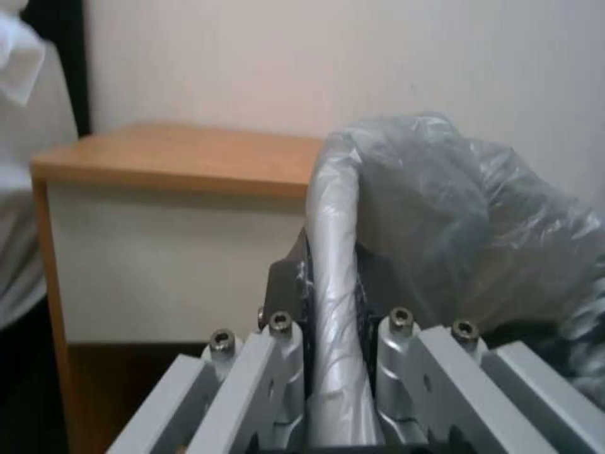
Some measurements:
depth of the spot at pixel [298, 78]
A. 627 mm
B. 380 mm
A
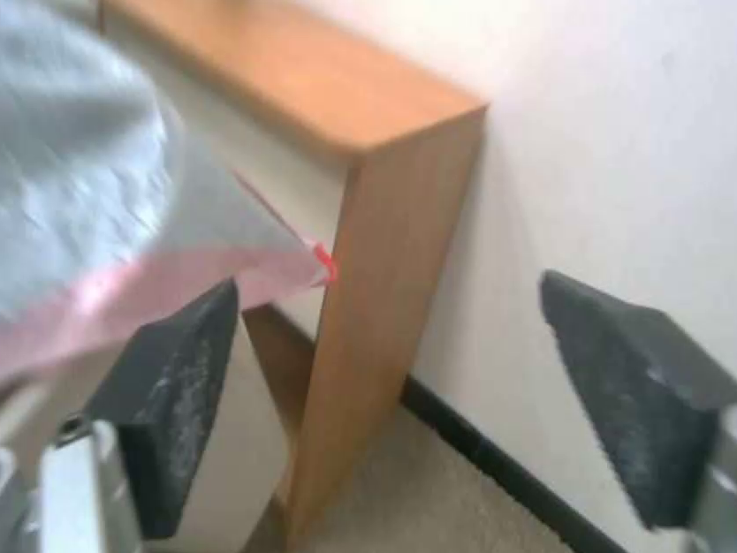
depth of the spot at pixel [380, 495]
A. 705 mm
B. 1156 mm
A
